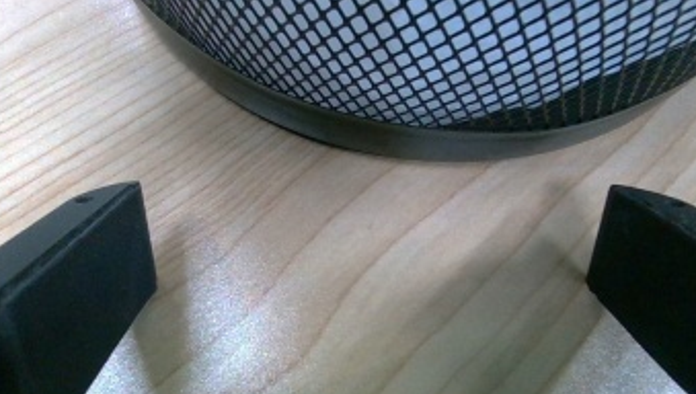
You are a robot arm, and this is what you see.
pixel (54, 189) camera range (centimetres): 10.2
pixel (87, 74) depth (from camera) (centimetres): 11.6
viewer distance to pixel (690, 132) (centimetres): 11.3
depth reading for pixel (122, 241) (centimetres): 7.2
